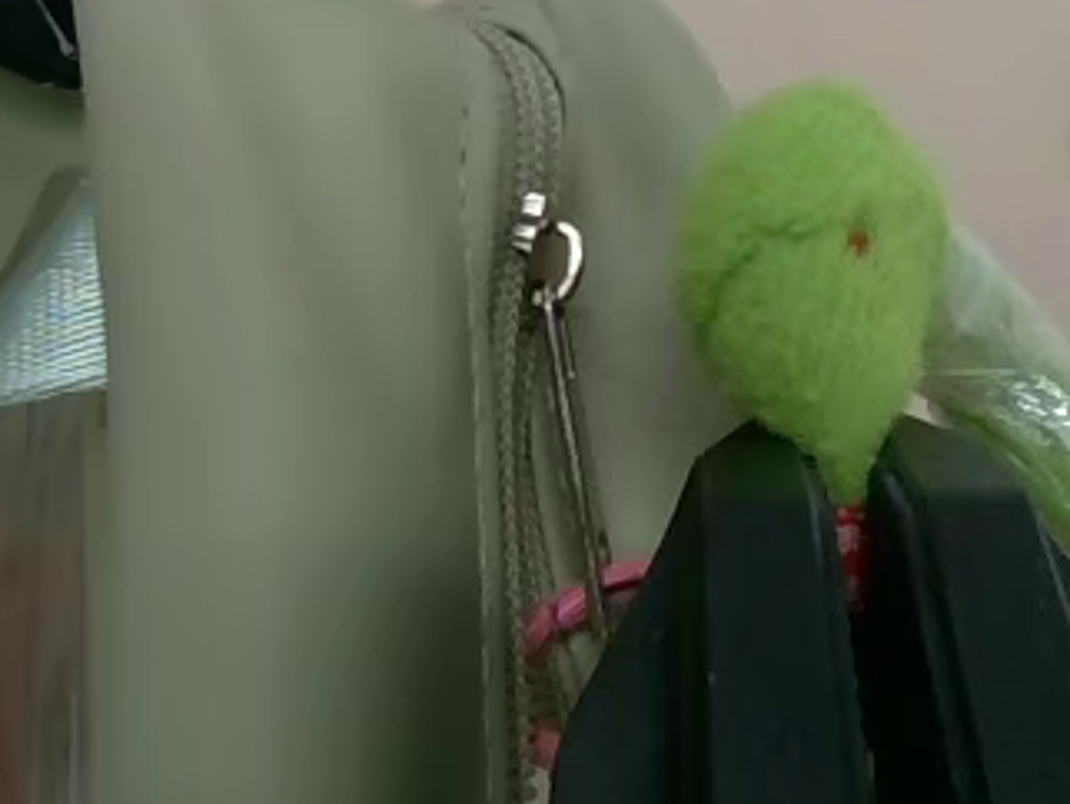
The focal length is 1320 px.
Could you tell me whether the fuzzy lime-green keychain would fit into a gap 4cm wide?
yes

